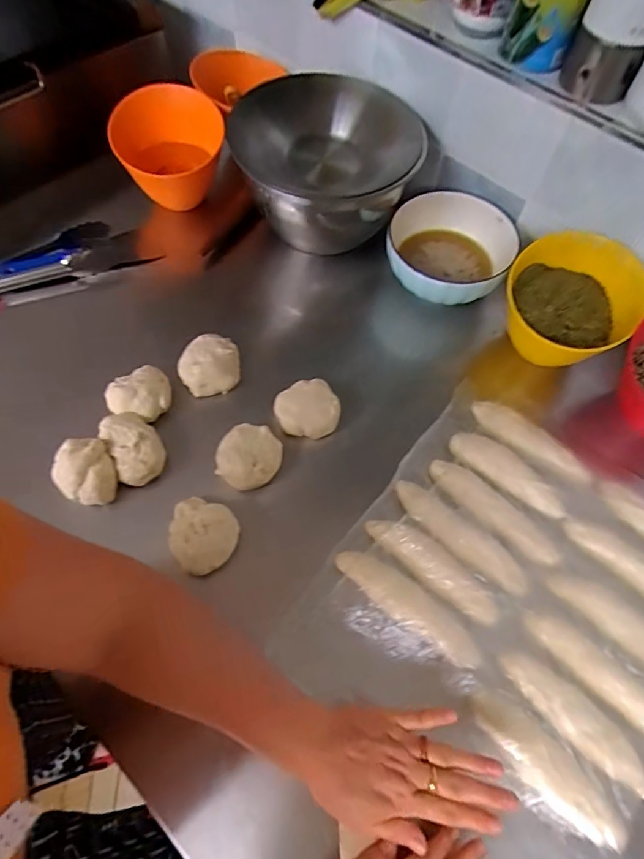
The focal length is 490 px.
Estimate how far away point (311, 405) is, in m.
0.594
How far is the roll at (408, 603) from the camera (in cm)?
50.8
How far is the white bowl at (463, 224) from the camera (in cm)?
69.7
